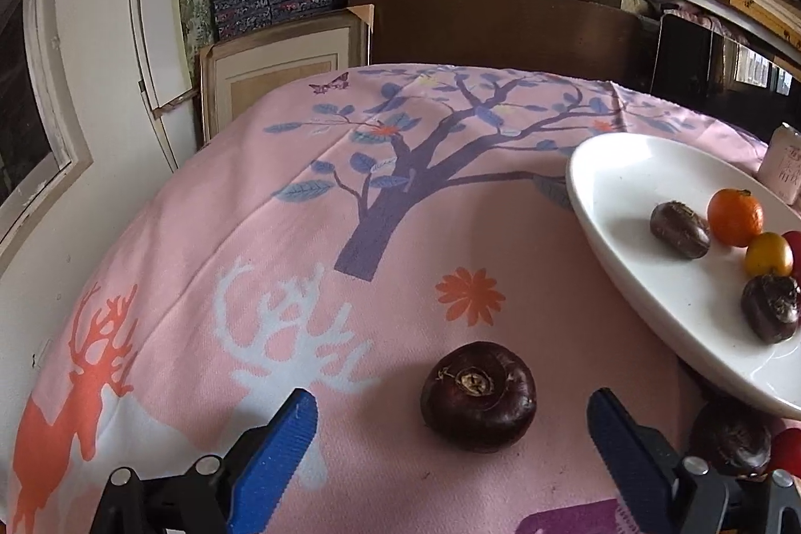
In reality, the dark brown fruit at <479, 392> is 4.0 cm wide.
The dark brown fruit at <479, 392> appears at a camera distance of 11.8 cm.
